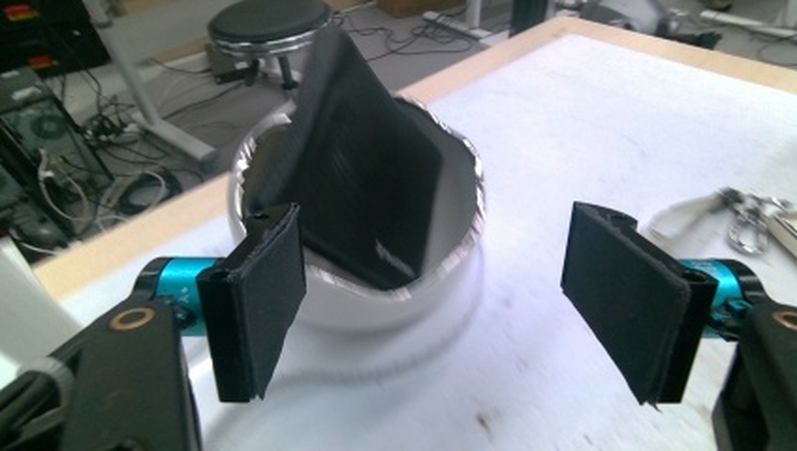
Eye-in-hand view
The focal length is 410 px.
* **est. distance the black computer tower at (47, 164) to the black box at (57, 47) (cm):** 124.4
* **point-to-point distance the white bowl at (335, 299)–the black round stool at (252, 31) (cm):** 96.1
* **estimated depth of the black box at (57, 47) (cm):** 200.4
